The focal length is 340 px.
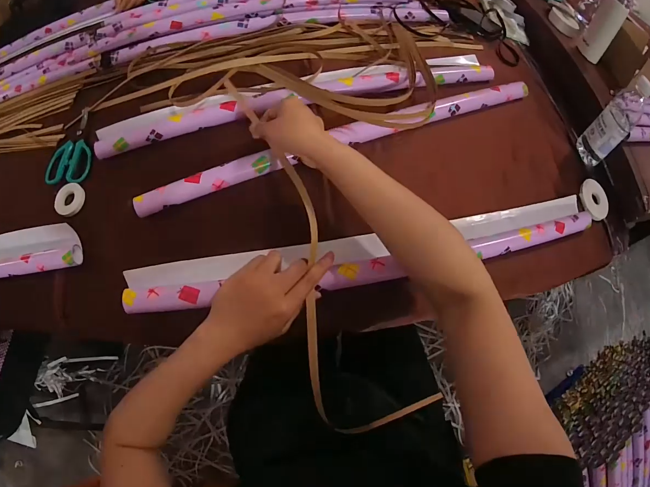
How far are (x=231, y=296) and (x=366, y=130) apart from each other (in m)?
0.281

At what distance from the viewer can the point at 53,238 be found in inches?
14.04

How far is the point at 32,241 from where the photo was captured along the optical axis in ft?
1.154

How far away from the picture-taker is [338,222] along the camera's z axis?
0.420 m

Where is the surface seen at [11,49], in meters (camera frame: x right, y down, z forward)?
(-0.843, -0.539, 0.495)

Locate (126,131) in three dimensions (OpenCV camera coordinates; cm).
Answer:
(-28.7, -16.4, 41.0)

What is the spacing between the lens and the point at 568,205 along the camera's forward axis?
1.493 feet

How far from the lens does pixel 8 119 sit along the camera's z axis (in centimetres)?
43.0

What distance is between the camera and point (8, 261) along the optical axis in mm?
334

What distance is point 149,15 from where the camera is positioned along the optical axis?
0.473m

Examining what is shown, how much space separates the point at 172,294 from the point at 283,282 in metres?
0.130

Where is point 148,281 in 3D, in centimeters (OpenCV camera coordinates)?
(-20.4, 4.7, 35.2)

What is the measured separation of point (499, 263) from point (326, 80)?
0.363 meters

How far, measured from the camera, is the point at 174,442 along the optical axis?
91.4 centimetres

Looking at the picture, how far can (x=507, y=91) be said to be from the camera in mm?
504
